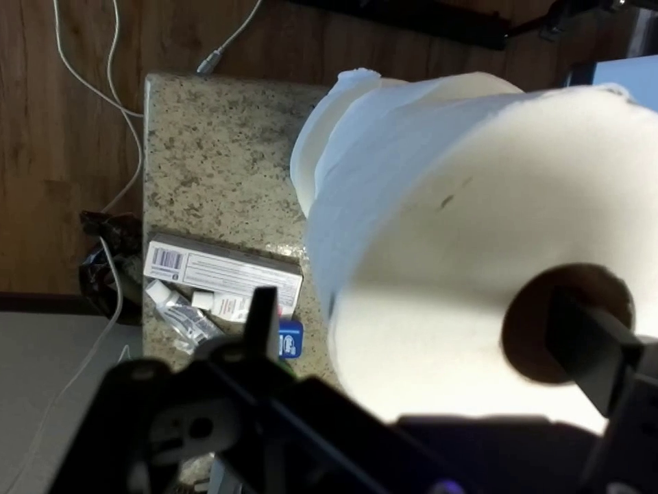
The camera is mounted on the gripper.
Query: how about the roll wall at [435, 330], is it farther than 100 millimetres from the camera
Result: yes
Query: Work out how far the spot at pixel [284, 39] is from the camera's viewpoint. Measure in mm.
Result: 1243 millimetres
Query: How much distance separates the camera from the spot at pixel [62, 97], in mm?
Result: 1200 millimetres
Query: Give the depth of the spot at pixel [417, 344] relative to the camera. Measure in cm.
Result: 14.8 centimetres
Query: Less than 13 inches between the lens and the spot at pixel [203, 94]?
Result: no
